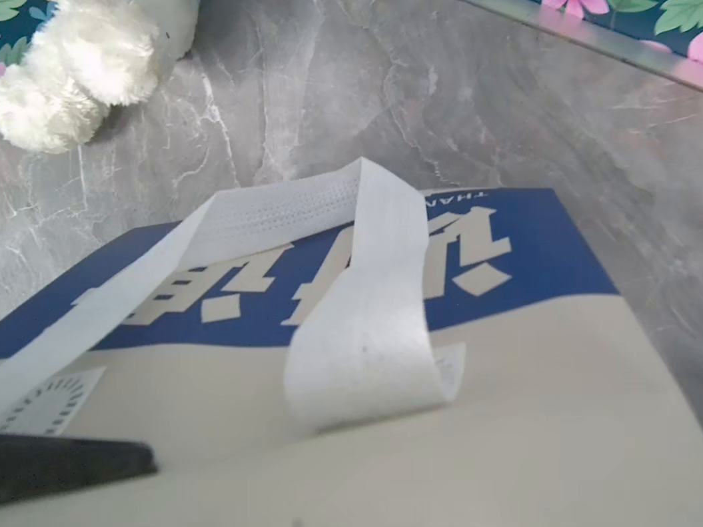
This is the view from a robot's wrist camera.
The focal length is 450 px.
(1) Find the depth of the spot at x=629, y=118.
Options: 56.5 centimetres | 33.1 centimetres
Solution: 33.1 centimetres
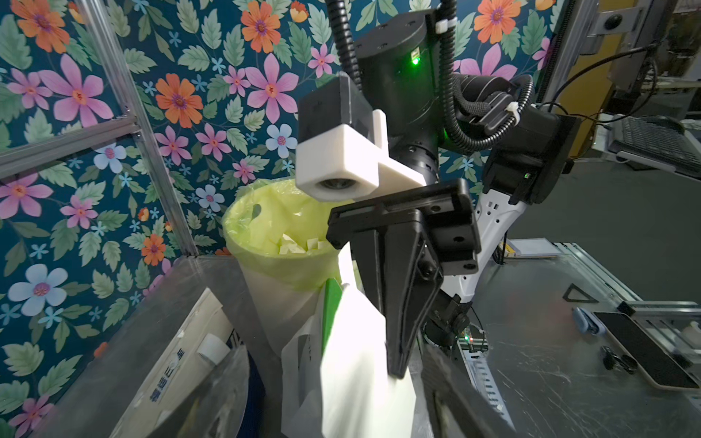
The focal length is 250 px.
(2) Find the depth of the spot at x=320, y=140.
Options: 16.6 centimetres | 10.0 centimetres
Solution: 10.0 centimetres
